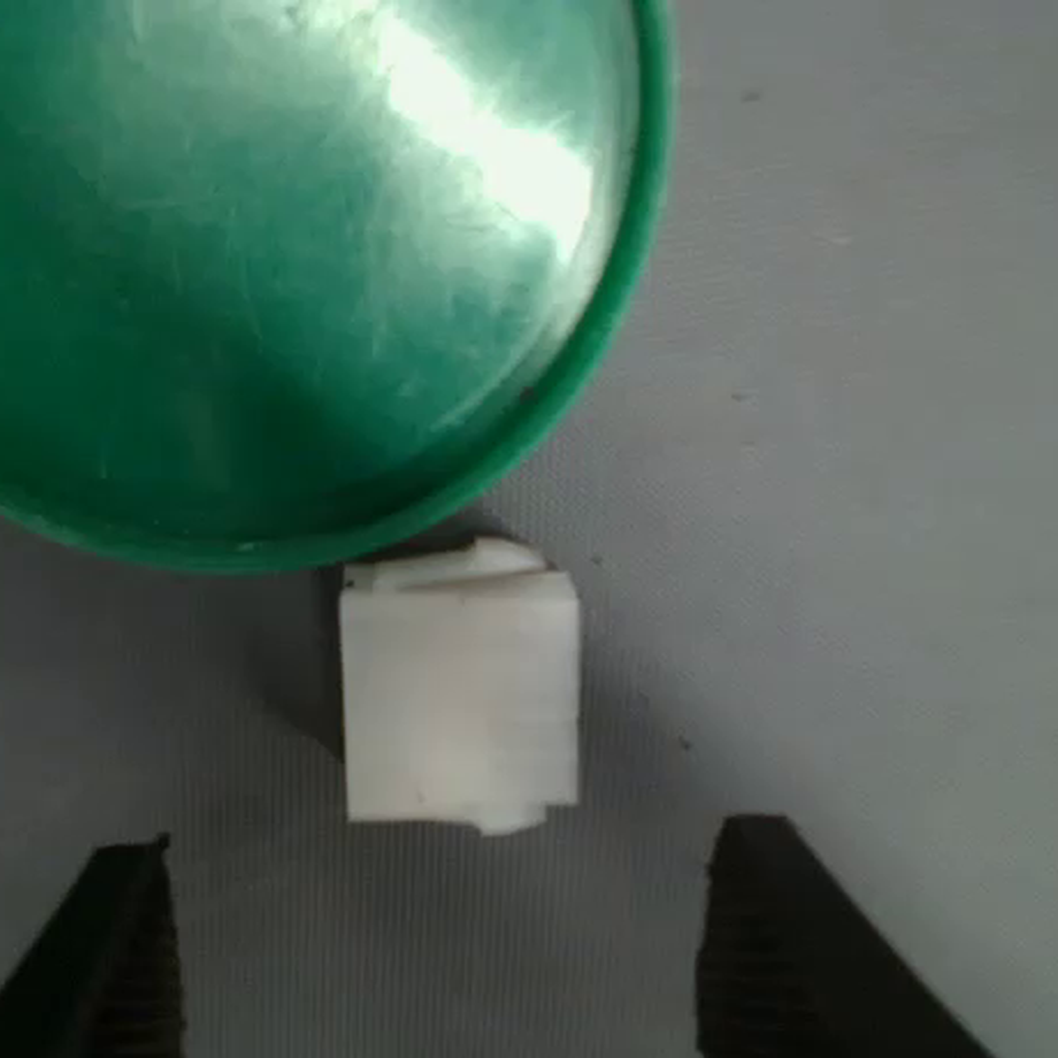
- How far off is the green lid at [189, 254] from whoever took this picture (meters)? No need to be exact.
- 0.14 m
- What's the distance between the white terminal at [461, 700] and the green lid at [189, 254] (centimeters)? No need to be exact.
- 5 cm
